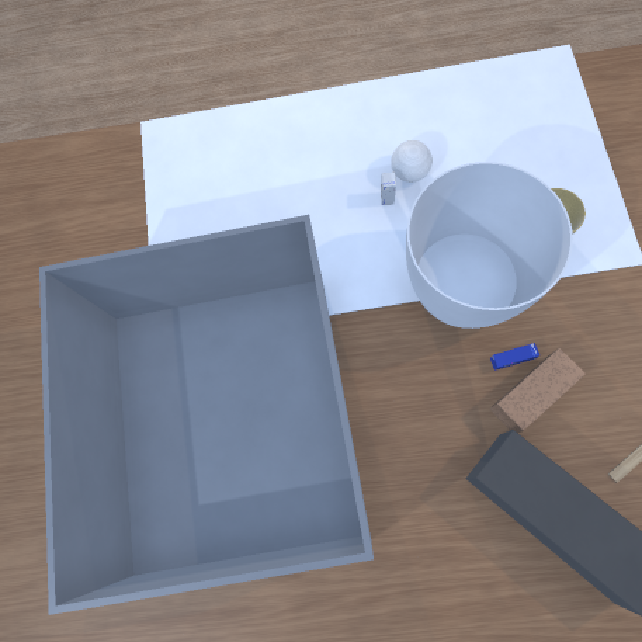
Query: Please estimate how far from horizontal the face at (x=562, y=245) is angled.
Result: 88°
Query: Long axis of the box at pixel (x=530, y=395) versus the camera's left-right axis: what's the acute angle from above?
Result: 40°
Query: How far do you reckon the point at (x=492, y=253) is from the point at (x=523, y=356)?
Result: 14 cm
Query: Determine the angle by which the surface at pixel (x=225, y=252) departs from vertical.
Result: 0°
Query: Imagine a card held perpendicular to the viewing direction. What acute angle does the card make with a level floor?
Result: 16°
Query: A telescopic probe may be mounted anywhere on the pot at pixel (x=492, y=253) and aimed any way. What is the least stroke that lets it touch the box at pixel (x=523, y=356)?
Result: 4 cm
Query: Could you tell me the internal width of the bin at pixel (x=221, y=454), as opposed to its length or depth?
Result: 28 cm
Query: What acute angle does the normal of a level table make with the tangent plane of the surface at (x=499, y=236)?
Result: 16°
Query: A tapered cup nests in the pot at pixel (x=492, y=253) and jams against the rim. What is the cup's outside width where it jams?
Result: 17 cm
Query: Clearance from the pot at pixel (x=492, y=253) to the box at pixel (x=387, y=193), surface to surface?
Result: 7 cm
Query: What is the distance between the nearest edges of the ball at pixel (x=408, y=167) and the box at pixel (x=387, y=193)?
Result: 1 cm
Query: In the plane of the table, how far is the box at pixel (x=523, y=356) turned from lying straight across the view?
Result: 16°
